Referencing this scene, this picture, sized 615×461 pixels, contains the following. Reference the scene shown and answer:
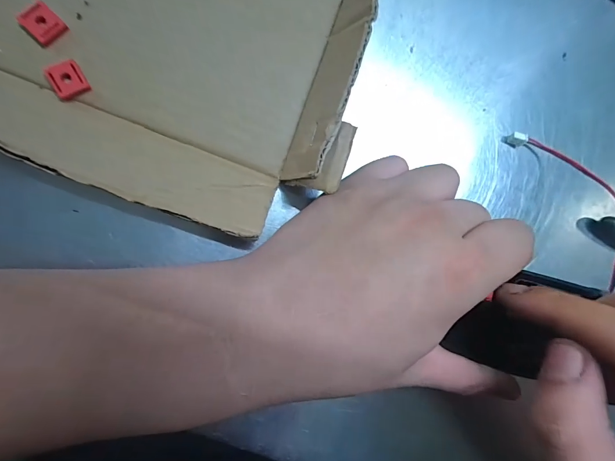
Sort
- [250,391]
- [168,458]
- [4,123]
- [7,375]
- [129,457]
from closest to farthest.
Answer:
1. [250,391]
2. [4,123]
3. [7,375]
4. [129,457]
5. [168,458]

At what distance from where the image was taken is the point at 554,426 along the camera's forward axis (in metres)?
0.106

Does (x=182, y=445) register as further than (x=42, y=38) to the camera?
Yes

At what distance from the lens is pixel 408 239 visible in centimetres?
11.8

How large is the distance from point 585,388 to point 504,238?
5.7 cm

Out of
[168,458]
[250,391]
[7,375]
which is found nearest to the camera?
[250,391]

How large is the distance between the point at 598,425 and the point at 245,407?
4.58 inches

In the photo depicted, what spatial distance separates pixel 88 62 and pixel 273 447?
20.5 centimetres

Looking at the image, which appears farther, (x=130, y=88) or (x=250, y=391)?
(x=130, y=88)

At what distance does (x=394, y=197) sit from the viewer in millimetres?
137

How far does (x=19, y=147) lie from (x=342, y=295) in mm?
147

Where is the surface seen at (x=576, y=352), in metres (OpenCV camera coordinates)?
(0.096, 0.043, 0.113)

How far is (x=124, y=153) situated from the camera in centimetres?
14.9

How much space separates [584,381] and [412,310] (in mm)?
63

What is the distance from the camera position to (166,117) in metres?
0.154

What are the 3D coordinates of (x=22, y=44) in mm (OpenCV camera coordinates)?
(-122, -80, 141)

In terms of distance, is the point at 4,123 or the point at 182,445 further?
the point at 182,445

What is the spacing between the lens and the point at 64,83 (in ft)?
0.468

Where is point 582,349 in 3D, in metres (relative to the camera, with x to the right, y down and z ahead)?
(0.097, 0.042, 0.113)

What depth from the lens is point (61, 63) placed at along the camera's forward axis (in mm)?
142

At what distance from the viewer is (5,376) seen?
0.161 metres

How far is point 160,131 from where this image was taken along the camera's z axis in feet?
0.506

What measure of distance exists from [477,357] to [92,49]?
222 millimetres
